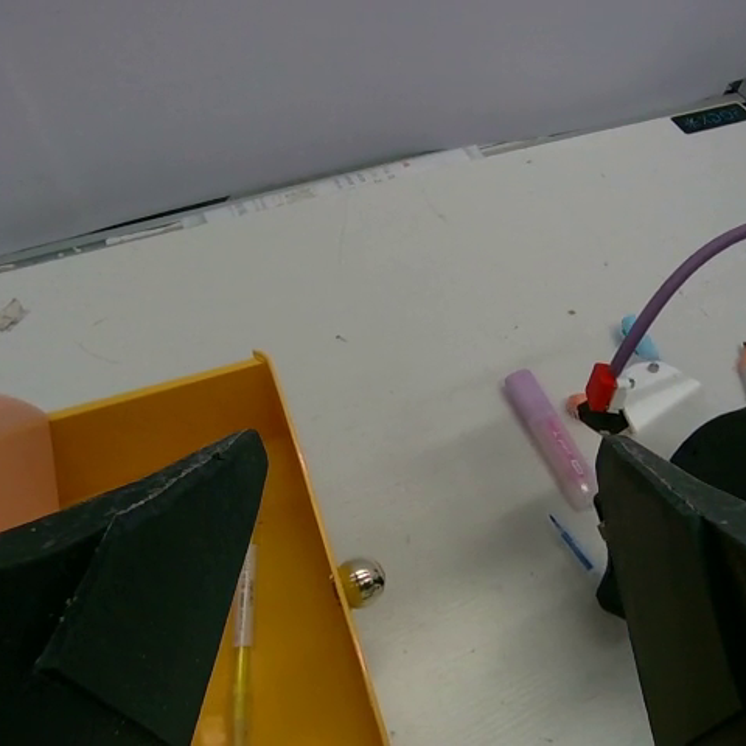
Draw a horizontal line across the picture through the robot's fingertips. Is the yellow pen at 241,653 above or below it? below
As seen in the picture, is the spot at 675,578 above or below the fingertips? below
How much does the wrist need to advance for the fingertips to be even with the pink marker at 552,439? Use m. approx. 0.175 meters
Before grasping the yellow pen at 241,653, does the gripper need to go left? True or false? true
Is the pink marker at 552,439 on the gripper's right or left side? right
